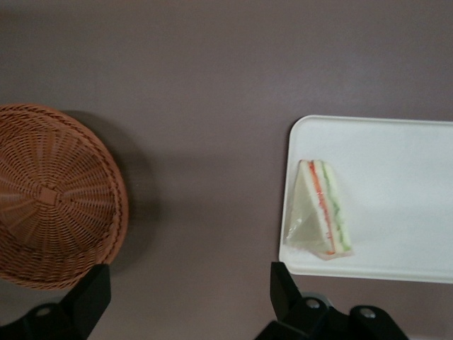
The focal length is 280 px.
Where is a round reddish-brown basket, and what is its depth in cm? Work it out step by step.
Location: (64, 197)
Opposite edges: (64, 114), (64, 287)
Span in the image = 287 - 114 = 173 px
Real span ≈ 27.4 cm
Distance from the camera = focal length × real span / span in the image = 280 × 27.4 / 173 = 44.3 cm
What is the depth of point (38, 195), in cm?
45.9
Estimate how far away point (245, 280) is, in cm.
48.3
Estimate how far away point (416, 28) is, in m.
0.403
